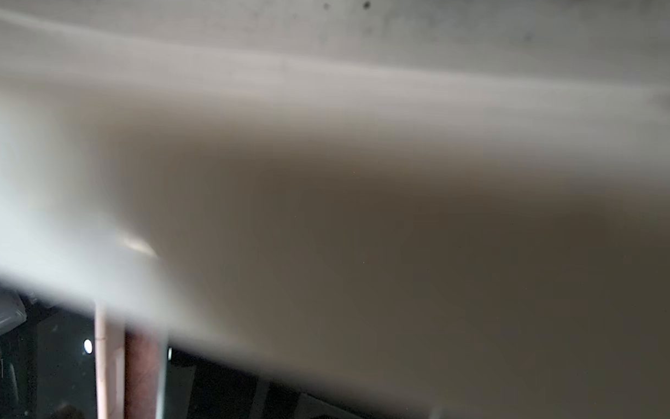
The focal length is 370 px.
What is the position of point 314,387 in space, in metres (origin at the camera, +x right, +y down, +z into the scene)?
(-0.006, 0.044, 0.098)

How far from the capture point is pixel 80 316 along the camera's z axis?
0.100 m

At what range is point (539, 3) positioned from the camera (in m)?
0.073

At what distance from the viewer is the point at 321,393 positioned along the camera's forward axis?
3.81 inches

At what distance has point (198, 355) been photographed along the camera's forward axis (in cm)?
10.0

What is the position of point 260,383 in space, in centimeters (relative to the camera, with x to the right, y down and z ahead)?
(-2.1, 4.4, 9.8)

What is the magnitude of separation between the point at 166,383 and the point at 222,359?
0.020 m

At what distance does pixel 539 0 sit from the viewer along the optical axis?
0.239 feet

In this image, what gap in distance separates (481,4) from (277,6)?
0.039m

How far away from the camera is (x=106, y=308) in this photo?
10.2 centimetres

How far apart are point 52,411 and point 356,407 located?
10.4cm

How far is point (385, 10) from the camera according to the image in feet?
0.250

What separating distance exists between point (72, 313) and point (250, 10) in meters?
0.096

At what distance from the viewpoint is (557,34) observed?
7.4 centimetres

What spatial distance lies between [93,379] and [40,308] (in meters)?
0.027

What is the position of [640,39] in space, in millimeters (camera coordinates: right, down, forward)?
(50, -27, 74)

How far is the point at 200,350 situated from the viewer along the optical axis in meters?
0.101
